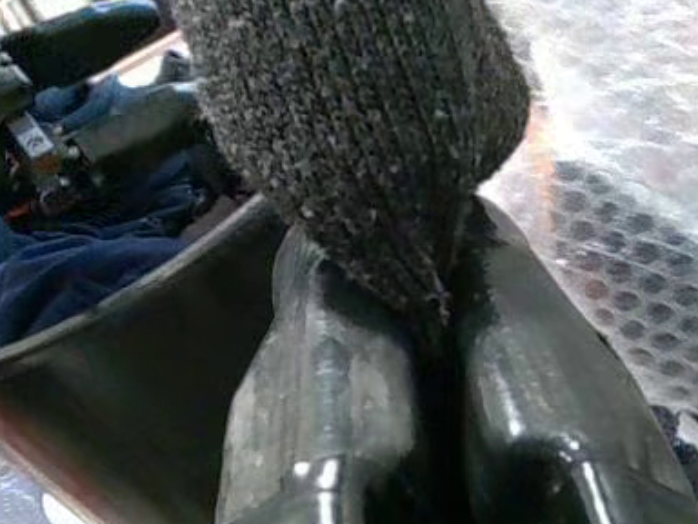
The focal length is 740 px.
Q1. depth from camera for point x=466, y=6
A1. 0.065 m

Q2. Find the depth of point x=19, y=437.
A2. 0.284 m

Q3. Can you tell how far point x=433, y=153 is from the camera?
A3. 0.062 m

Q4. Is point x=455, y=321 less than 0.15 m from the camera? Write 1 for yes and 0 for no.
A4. 1

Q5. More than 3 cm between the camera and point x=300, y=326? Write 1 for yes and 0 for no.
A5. 1

